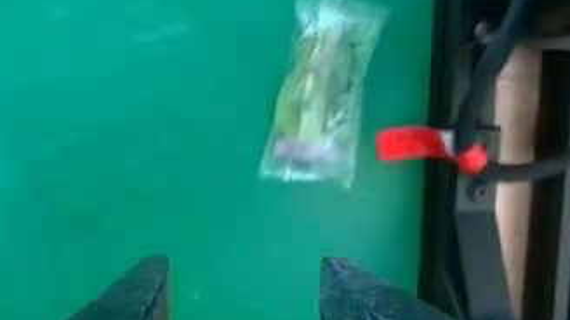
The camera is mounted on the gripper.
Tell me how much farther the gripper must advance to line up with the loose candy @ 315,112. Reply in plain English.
14.2 cm ahead.
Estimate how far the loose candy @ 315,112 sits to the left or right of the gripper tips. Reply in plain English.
About 3.5 cm right.
